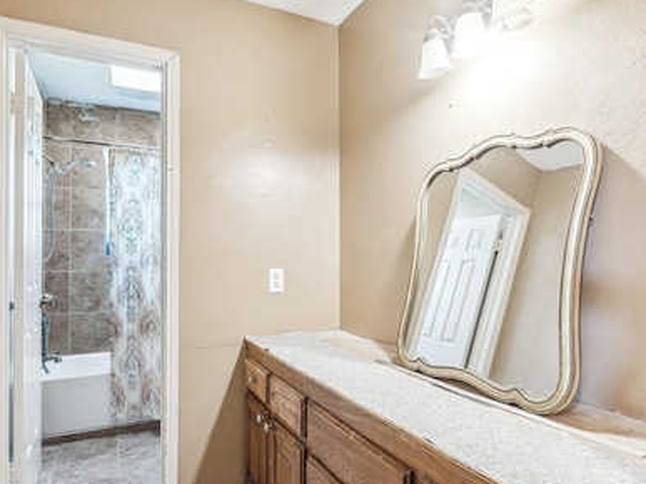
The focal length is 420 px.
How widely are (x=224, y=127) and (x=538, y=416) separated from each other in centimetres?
174

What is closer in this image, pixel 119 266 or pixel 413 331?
pixel 413 331

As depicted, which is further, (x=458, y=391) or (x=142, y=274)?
(x=142, y=274)

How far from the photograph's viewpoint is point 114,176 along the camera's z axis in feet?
10.4

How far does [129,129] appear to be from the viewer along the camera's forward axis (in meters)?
3.45

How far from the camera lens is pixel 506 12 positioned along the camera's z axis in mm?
1287

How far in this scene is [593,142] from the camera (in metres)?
1.14

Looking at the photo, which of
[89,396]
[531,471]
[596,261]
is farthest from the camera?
[89,396]

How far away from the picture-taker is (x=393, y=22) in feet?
6.42

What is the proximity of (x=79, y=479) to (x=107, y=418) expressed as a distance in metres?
0.63

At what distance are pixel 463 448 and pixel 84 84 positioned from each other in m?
3.26

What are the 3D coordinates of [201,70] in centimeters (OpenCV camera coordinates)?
(-59, -82, 202)

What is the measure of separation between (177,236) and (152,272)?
4.43 feet

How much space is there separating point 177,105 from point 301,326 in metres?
1.23

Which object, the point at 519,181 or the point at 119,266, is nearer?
the point at 519,181

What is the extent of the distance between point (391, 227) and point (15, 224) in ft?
5.40

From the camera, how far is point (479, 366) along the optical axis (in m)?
1.28

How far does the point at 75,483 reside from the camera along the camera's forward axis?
208 centimetres

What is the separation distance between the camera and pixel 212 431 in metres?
1.96

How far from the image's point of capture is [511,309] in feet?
4.12

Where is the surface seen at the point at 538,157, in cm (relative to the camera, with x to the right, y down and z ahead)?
(63, -24, 128)

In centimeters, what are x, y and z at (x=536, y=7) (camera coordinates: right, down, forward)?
(64, -70, 134)

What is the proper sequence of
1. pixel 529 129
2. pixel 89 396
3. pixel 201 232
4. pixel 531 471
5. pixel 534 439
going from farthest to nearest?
pixel 89 396
pixel 201 232
pixel 529 129
pixel 534 439
pixel 531 471
